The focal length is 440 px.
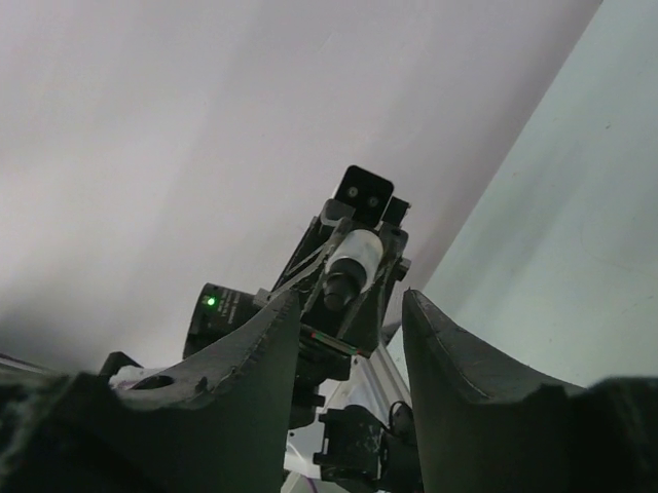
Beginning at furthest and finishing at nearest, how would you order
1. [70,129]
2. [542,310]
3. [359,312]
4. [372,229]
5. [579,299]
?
[70,129] > [542,310] > [579,299] > [372,229] > [359,312]

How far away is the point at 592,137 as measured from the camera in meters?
0.549

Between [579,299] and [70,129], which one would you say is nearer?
[579,299]

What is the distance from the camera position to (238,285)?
0.785 metres

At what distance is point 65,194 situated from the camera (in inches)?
27.26

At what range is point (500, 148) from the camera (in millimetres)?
774

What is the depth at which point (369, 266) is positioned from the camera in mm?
185

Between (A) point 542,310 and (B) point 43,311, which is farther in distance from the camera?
(B) point 43,311

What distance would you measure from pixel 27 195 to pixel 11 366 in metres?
0.285

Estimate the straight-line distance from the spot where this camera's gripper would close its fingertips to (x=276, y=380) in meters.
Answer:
0.056

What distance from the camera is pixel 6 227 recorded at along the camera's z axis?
697 mm

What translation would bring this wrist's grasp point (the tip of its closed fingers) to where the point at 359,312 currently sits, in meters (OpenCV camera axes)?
(0.010, 0.019, 0.099)

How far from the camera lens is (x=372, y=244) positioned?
0.648 ft

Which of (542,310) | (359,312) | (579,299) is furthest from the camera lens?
(542,310)

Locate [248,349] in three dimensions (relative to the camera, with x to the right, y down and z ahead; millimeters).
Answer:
(-17, 21, 92)

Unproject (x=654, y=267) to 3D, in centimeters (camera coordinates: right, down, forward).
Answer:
(31.1, 2.0, 40.3)

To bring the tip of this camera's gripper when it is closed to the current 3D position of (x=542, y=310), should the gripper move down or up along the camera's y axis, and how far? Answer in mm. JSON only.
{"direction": "down", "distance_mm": 57}

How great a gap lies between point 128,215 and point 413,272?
1.647 ft

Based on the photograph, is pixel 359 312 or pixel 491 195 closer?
pixel 359 312

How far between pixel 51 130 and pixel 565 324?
0.733 m

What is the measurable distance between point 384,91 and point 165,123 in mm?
344

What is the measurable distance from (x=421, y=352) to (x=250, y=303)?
0.260 meters

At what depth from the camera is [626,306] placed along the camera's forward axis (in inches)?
16.22

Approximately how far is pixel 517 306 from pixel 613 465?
1.822 ft

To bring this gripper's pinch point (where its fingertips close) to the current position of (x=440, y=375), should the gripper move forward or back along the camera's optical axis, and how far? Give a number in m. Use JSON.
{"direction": "back", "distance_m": 0.067}

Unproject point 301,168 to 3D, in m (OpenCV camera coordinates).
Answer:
(-0.044, -0.128, 0.734)

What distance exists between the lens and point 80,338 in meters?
0.774
